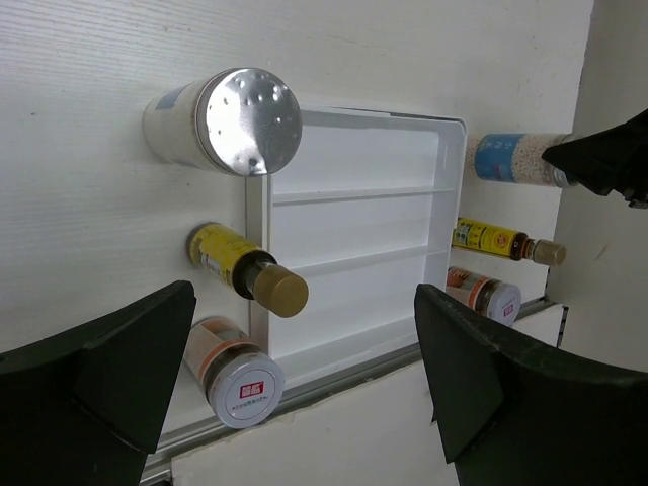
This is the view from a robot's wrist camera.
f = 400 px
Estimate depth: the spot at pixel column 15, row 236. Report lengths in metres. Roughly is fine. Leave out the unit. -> 0.28
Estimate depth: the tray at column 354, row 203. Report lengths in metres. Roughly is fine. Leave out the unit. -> 0.45
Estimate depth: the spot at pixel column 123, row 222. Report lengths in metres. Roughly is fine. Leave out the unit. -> 0.32
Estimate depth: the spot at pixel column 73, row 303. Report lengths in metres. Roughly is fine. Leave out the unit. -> 0.32
